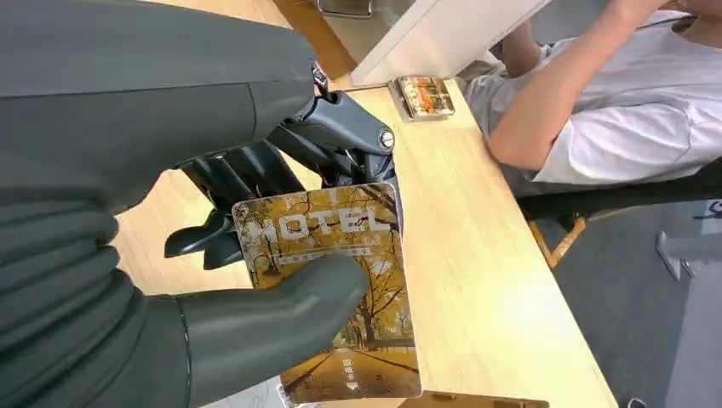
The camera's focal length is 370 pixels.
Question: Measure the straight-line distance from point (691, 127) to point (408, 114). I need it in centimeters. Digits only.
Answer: 31.5

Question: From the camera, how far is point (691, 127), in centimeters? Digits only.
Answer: 40.6

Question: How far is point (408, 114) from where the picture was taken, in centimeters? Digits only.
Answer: 40.2

